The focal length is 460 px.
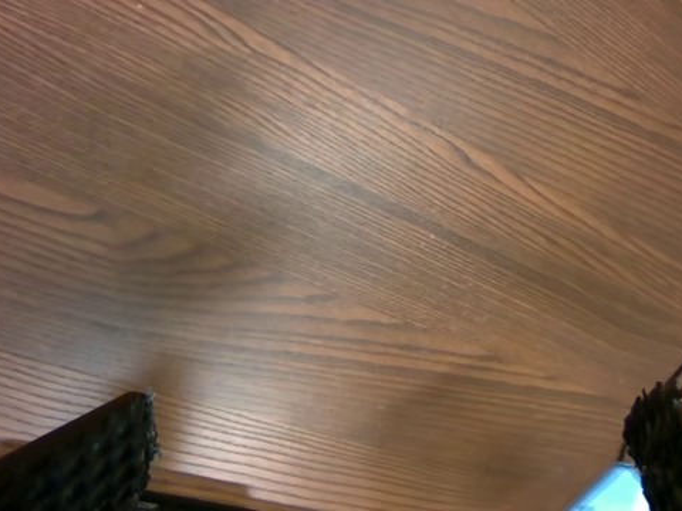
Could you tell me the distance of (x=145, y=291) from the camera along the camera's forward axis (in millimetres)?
359

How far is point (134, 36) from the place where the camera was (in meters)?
0.324

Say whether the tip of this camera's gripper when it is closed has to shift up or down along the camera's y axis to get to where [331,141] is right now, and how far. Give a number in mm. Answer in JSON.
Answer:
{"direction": "up", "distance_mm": 123}

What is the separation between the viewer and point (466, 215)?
15.74 inches

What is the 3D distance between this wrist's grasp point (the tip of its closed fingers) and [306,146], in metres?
0.292

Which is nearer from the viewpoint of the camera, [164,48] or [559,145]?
[164,48]

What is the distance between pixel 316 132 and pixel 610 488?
309mm

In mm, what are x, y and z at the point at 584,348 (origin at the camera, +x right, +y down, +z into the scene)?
(253, 97, 457)

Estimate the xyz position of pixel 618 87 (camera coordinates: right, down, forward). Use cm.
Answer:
(25.9, -15.7, 40.6)

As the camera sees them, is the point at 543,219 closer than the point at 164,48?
No

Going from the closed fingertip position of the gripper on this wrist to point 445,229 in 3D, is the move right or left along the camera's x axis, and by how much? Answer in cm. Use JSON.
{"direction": "right", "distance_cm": 8.4}

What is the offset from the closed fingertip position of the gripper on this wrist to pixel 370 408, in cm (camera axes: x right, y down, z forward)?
(2.0, 10.5, 32.3)

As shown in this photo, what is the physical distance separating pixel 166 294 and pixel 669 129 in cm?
48.7

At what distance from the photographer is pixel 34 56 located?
12.45 inches

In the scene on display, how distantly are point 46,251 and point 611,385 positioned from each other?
0.537 meters

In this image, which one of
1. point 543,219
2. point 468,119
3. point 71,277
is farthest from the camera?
point 543,219

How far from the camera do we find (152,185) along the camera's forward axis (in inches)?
13.59

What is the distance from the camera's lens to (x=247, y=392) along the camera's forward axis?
391 millimetres

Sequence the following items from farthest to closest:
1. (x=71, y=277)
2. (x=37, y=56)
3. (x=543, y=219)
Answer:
1. (x=543, y=219)
2. (x=71, y=277)
3. (x=37, y=56)

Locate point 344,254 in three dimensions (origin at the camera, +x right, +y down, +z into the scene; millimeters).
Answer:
(4, 0, 384)

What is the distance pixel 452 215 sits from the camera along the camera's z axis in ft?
1.302

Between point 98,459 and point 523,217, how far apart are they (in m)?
0.404

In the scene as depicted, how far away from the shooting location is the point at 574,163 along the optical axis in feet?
1.353

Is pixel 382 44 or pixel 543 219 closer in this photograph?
pixel 382 44

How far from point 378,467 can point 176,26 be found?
402 millimetres

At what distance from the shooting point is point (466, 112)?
38.1 cm

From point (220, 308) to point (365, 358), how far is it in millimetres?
130
